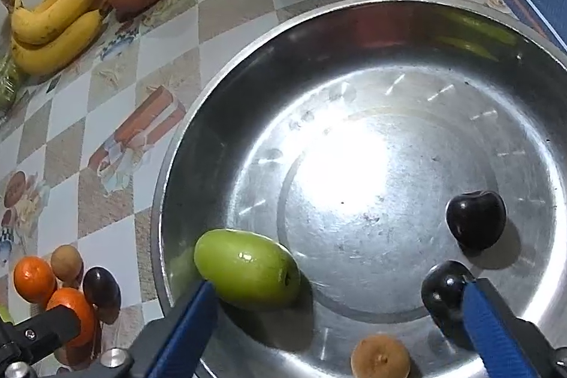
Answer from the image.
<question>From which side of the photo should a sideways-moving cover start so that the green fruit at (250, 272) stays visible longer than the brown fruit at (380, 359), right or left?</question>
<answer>right</answer>
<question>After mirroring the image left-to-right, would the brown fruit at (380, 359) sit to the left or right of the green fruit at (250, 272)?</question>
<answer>left</answer>
